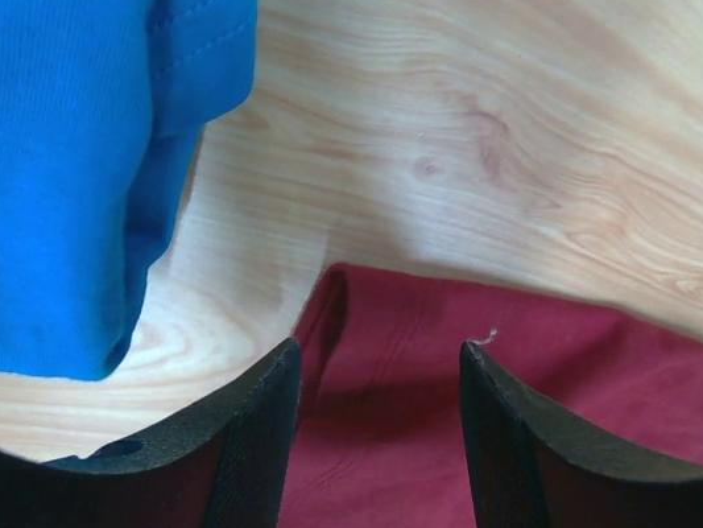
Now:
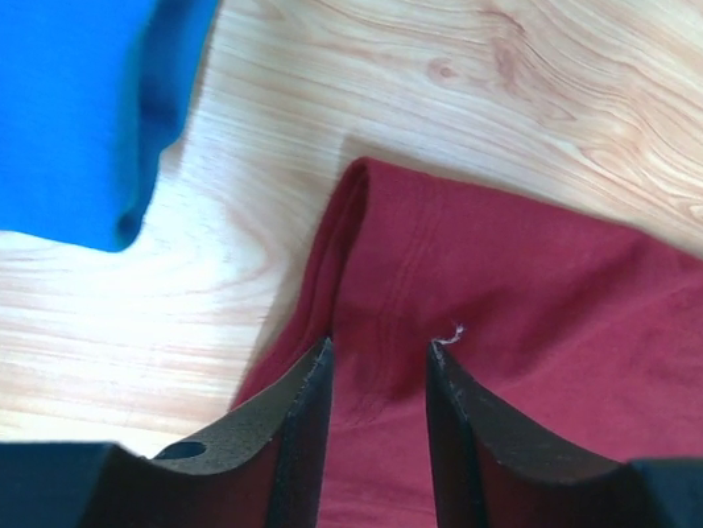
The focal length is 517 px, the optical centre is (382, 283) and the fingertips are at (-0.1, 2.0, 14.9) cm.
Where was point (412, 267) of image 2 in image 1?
[392, 360]
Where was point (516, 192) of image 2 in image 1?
[497, 283]
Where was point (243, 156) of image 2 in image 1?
[229, 253]
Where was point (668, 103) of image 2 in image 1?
[651, 188]
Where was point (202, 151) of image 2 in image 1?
[190, 250]
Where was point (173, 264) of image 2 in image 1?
[162, 356]
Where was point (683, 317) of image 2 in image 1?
[669, 393]
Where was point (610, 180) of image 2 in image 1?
[596, 261]
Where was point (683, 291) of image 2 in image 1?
[668, 370]
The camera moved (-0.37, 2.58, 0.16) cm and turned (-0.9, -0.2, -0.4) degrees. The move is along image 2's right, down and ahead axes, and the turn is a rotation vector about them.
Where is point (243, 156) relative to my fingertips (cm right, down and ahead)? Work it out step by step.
Match in image 1: (229, 253)
Lens distortion: small
With the camera's turn undone = (229, 253) rotated by (0.9, 0.2, 0.4) degrees = (231, 244)
Parallax in y = 244 - 156 = 88 px
Pixels from centre = 244 - 283 = -39 px
Depth = (focal length * move down - pixels from centre * move ahead) / parallax = (517 * 2.58 - (-39) * 0.16) / 88 = (1333.86 - (-6.24)) / 88 = 1340.1 / 88 = 15.2 cm
Right of the camera = (x - centre x) * depth / focal length = (243 - 382) * 15.2 / 517 = -4.1 cm
Down from the camera = (y - centre y) * depth / focal length = (156 - 283) * 15.2 / 517 = -3.7 cm
From the fingertips = (right, down, depth) - fingertips = (-4.1, -3.7, 15.2) - (-0.1, 2.0, 14.9) = (-4.0, -5.7, 0.3) cm
Would the fingertips close on that exact spot? no
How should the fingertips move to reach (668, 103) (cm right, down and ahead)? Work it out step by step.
Match in image 1: (651, 188)
Lens distortion: small
With the camera's turn undone = (651, 188) rotated by (0.9, 0.2, 0.4) degrees = (655, 181)
Parallax in y = 181 - 103 = 78 px
Pixels from centre = 181 - 283 = -102 px
Depth = (focal length * move down - pixels from centre * move ahead) / parallax = (517 * 2.58 - (-102) * 0.16) / 78 = (1333.86 - (-16.32)) / 78 = 1350.18 / 78 = 17.3 cm
Right of the camera ~ 9.7 cm
Down from the camera ~ -6.1 cm
From the fingertips = (right, down, depth) - fingertips = (9.7, -6.1, 17.3) - (-0.1, 2.0, 14.9) = (9.8, -8.1, 2.4) cm
Would the fingertips close on that exact spot? no
